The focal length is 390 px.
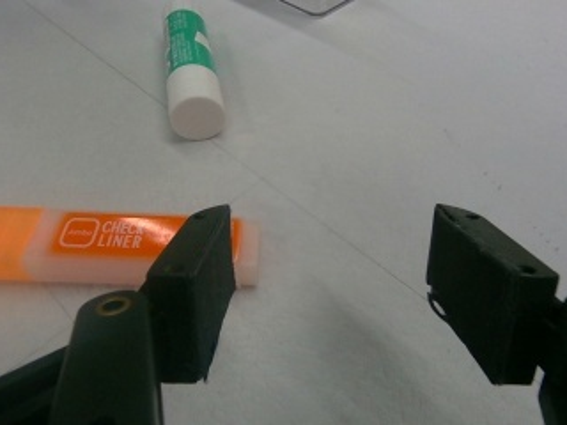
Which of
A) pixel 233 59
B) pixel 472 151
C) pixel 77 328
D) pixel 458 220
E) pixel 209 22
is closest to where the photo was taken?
pixel 77 328

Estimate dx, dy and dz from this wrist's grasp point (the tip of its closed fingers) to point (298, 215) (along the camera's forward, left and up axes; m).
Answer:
(0.051, 0.006, 0.005)

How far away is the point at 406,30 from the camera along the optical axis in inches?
9.85

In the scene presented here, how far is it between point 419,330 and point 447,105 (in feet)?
0.426

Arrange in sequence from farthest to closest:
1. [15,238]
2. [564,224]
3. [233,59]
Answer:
[233,59] → [564,224] → [15,238]

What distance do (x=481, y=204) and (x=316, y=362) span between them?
10.0 centimetres

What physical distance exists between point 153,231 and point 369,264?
0.267 feet

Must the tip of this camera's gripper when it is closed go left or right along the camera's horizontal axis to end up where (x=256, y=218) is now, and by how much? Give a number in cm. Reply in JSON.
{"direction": "left", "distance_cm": 2.4}

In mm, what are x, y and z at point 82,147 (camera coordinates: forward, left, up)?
(188, 97, 31)

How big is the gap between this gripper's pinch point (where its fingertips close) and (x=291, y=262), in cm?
4.1

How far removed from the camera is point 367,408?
0.392 feet

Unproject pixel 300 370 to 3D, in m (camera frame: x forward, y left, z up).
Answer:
(0.126, -0.006, -0.052)

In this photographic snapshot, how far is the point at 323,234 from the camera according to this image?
158 mm

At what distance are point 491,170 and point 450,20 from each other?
0.141 meters

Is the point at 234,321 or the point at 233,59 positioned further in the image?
the point at 233,59

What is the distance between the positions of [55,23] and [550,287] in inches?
12.08

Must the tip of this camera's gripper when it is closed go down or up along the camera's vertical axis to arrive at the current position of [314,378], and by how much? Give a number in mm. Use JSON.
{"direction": "down", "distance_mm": 48}

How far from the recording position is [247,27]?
0.831ft

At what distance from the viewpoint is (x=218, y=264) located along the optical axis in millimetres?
86

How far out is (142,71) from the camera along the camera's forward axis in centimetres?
22.5

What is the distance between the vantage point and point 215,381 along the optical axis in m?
0.125

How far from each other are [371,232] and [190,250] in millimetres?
97

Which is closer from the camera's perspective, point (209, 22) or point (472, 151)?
point (472, 151)

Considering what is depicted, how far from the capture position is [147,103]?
20.7cm

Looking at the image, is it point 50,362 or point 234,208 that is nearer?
point 50,362

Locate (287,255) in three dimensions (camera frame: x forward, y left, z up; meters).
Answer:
(0.152, -0.002, -0.017)

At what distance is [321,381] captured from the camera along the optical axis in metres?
0.124
